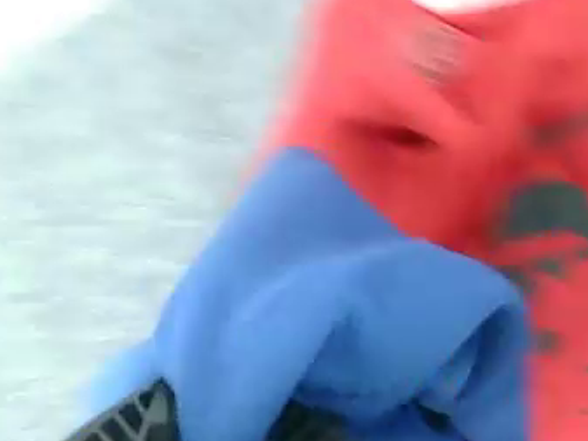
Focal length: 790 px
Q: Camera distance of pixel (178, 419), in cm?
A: Estimated at 11.8 cm.
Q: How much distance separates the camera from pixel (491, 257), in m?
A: 0.264 m, roughly.
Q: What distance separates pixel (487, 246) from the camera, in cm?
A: 26.5 cm, roughly.
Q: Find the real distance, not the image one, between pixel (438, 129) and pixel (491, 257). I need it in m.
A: About 0.045 m.
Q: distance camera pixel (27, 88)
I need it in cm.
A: Roughly 38.1 cm.
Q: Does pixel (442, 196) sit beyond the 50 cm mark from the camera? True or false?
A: false
